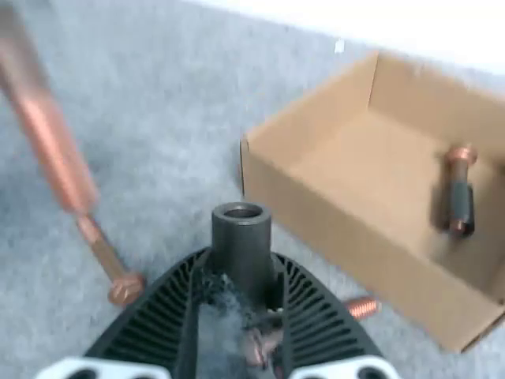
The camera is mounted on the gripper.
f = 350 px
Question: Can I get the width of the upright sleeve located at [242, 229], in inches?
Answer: 0.6 in

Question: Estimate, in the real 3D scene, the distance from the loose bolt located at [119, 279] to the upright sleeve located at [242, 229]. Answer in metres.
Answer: 0.107 m

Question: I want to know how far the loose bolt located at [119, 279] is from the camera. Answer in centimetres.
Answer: 18.5 cm

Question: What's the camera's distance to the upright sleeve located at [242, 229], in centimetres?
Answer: 10.9 cm

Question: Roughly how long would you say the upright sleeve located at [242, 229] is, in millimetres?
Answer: 31 mm

